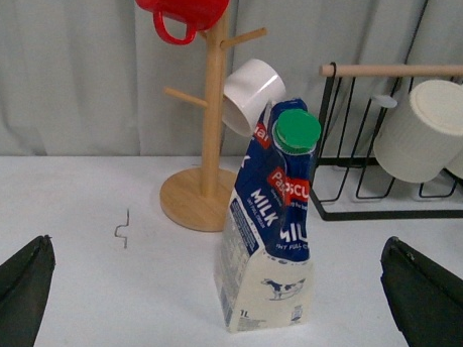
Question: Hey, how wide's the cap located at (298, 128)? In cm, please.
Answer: approx. 3.0cm

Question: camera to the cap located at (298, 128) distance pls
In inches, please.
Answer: approx. 10.8in

